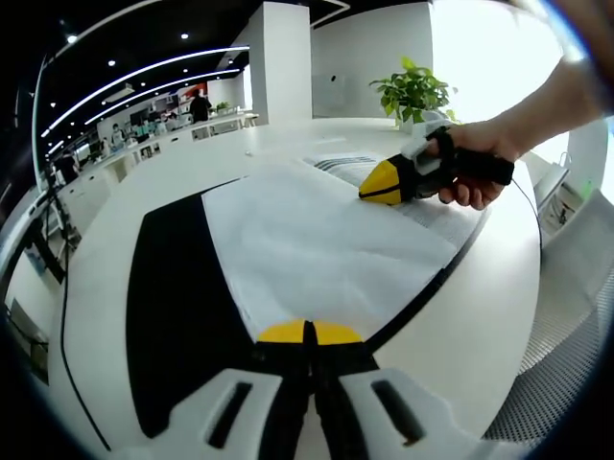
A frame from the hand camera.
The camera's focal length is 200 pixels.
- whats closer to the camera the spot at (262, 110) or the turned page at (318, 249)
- Looks like the turned page at (318, 249).
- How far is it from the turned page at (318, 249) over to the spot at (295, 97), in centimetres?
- Roughly 297.8 centimetres in a straight line.
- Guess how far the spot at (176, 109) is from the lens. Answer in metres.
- I'd say 3.231 metres.
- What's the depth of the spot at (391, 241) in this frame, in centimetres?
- Roughly 17.5 centimetres.
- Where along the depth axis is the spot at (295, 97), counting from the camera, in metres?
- Maybe 2.442 metres.
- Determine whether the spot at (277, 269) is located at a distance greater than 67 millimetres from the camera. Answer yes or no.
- yes
